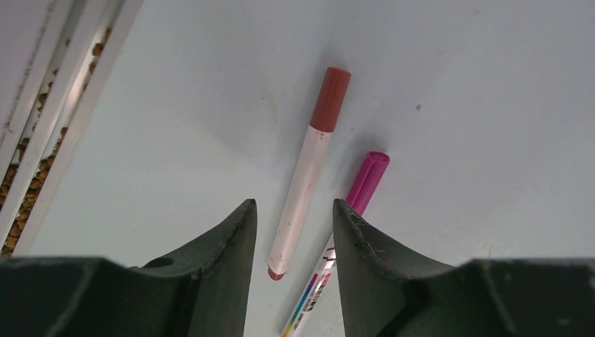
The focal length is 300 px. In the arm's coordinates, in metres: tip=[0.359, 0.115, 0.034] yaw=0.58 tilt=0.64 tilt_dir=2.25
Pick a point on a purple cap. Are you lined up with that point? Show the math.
Purple cap: pixel (377, 161)
Spot straight below the gripper: (297, 195)
Error right in the picture ≈ 0.041 m
Error up in the picture ≈ 0.021 m
Picture right, in the arm's axes = (cos(yaw), sin(yaw)) = (cos(0.58), sin(0.58)) = (0.836, 0.548)
Picture up, in the arm's axes = (-sin(yaw), cos(yaw)) = (-0.548, 0.836)
Move = error right · picture right + error up · picture up = 0.041 · (0.836, 0.548) + 0.021 · (-0.548, 0.836) = (0.023, 0.040) m
New position = tip + move = (0.359, 0.115) + (0.023, 0.040) = (0.382, 0.155) m
Distance to move = √(0.023² + 0.040²) = 0.046 m
Lined up (within 0.02 m)? 0.046 ≥ 0.02, so no
